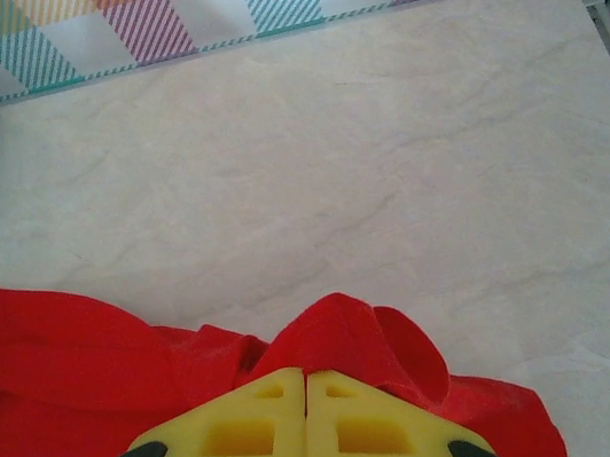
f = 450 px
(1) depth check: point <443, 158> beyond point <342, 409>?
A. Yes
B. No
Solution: A. Yes
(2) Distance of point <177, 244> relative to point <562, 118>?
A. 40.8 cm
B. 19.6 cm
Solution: A. 40.8 cm
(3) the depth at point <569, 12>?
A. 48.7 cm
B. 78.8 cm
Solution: A. 48.7 cm
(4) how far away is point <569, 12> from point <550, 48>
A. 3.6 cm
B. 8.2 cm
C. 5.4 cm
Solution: C. 5.4 cm
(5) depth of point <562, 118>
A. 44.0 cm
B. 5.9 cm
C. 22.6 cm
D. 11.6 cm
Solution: A. 44.0 cm
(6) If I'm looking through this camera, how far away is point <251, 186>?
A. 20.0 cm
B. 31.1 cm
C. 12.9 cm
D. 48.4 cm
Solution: D. 48.4 cm
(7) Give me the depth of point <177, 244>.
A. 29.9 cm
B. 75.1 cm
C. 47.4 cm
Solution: C. 47.4 cm
